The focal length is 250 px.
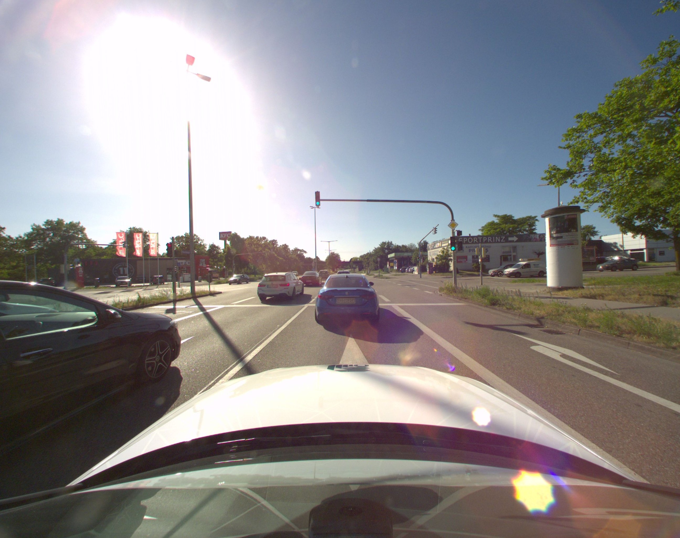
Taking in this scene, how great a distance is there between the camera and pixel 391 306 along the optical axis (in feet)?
34.1

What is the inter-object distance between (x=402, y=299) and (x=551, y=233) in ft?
26.8

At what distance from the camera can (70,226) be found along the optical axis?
67.1 meters

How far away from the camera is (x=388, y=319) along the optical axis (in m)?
7.80

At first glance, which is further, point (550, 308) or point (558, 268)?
point (558, 268)

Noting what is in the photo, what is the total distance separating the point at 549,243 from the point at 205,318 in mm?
15951

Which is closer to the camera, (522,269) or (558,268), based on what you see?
(558,268)

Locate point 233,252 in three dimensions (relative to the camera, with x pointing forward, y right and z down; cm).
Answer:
(6094, -2661, -360)

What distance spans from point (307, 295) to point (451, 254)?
3481 centimetres

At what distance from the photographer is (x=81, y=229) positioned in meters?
69.4

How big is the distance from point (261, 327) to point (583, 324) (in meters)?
8.00

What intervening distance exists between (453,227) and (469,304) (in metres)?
5.74

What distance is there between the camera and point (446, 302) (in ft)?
37.4

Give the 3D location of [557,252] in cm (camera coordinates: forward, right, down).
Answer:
(1258, 1052, -71)

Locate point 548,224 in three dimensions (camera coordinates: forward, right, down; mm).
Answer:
(12929, 10355, -2135)

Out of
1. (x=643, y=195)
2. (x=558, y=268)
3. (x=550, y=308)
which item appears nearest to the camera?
(x=550, y=308)

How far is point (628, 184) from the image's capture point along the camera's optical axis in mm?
15129

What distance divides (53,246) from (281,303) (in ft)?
281

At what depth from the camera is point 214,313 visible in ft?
31.1

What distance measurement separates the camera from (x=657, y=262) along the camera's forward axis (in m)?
41.7

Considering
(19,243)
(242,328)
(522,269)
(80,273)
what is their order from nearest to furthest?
(242,328), (522,269), (80,273), (19,243)

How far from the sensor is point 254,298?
48.3 ft

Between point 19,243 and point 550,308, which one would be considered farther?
point 19,243
